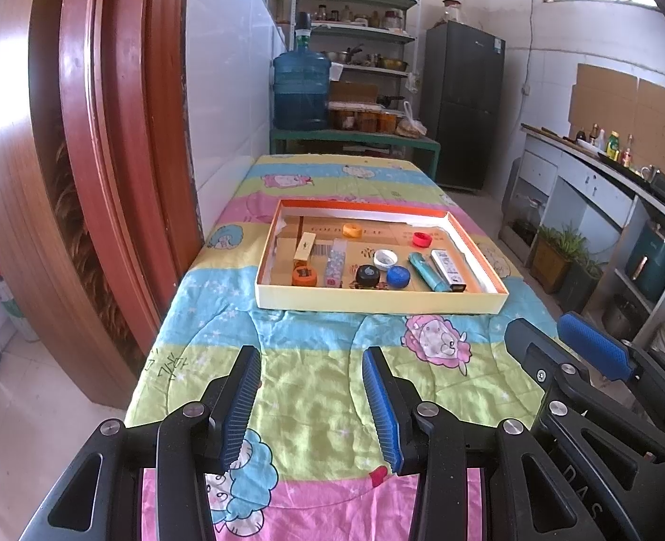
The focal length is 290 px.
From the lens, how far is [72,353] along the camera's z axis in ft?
1.50

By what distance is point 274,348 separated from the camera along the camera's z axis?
0.26 meters

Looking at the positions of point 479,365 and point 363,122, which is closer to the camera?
point 479,365

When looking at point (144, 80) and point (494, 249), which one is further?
point (494, 249)

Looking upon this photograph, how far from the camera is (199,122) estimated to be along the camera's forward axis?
13.85 inches

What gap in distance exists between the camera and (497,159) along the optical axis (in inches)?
85.46

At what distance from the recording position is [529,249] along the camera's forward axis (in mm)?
1391

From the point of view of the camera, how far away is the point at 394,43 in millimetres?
1940

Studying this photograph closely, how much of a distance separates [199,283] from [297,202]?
0.21m

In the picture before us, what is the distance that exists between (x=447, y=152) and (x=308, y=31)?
1540mm

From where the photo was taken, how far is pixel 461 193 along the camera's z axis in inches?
90.21

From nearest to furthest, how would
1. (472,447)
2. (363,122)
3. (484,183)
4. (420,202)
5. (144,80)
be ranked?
(472,447) < (144,80) < (420,202) < (363,122) < (484,183)

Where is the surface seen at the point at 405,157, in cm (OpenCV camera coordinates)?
(65.6, -100.1, 241.9)

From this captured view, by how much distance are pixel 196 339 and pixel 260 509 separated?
0.17 m

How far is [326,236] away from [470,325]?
0.777 ft

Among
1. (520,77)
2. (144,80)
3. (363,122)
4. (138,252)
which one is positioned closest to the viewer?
(144,80)

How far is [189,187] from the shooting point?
35.1 cm

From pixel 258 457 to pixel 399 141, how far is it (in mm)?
1350

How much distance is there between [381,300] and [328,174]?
485mm

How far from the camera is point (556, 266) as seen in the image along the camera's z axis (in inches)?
45.35

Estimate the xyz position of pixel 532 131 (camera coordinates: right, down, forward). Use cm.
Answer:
(110.0, -75.2, 117.9)

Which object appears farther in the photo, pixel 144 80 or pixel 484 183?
pixel 484 183

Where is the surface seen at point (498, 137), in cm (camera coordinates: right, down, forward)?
(149.4, -117.8, 210.0)
